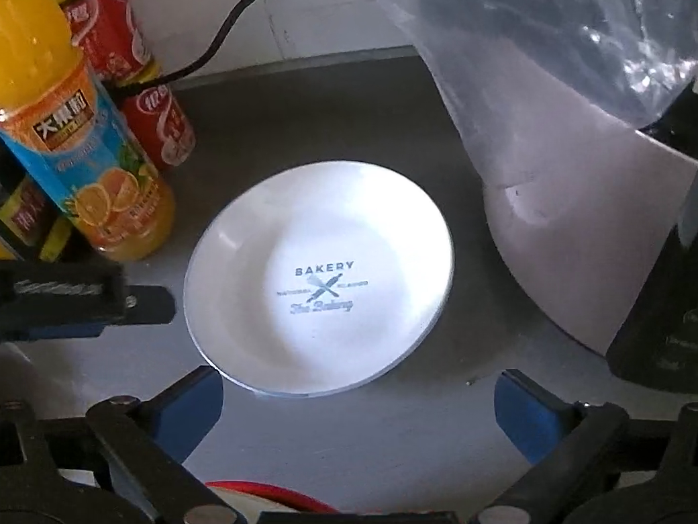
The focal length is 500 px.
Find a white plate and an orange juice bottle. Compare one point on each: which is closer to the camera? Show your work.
White plate: pixel (319, 273), depth ≈ 33.6 cm
Orange juice bottle: pixel (43, 105), depth ≈ 25.5 cm
Depths: 25.5 < 33.6
Closer: orange juice bottle
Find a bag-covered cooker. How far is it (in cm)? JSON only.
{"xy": [647, 213], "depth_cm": 15.0}
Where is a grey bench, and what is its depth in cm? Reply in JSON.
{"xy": [399, 441], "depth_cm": 26.8}
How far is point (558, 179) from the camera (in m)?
0.186
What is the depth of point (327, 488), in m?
0.259
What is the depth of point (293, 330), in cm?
31.7
